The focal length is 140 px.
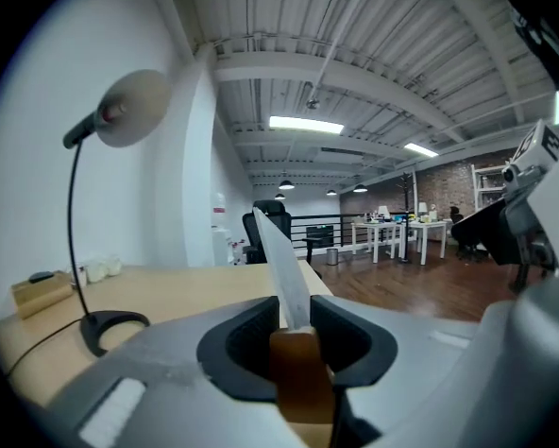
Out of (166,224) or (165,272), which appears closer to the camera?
(165,272)

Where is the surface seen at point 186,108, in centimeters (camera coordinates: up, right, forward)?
(92.7, -76.7, 85.3)

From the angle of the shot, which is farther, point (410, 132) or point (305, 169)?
point (305, 169)

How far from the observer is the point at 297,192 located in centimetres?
461.7

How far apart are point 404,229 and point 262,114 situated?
350.5 cm

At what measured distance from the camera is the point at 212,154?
2026 millimetres

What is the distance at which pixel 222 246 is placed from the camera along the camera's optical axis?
1.612 m

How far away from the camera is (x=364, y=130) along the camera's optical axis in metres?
2.567

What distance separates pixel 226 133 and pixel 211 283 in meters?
2.712

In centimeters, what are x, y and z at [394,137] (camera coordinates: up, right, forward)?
(216.3, 281.7, 257.6)

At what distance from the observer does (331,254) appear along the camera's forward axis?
2624 millimetres

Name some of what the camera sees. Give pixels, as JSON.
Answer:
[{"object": "card", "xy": [284, 271]}, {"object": "block", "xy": [301, 371]}]

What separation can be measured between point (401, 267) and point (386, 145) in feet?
10.647

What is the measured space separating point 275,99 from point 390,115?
2.219 meters

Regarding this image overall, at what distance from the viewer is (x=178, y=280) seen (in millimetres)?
472

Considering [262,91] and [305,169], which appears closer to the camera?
[262,91]

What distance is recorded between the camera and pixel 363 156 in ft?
11.444

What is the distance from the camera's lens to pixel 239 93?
171.1 centimetres
